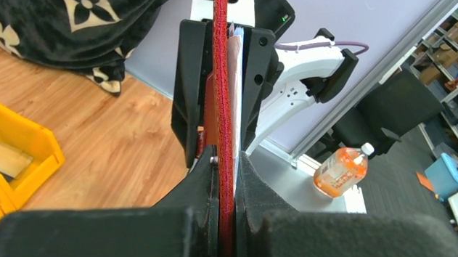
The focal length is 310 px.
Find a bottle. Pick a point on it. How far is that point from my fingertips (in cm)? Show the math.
Where the fingertips would meet: pixel (229, 152), depth ≈ 14.9 cm
Bottle: pixel (341, 171), depth ≈ 90.8 cm
Ahead = object depth − fingertip depth = 90.8 − 14.9 = 75.9 cm
Right of the fingertips ≈ 32.3 cm
Down from the fingertips ≈ 15.2 cm
Straight-line distance = √(ahead² + right² + down²) = √(75.9² + 32.3² + 15.2²) = 83.9 cm
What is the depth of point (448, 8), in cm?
72.2
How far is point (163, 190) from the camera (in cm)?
67.6
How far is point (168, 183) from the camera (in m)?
0.695
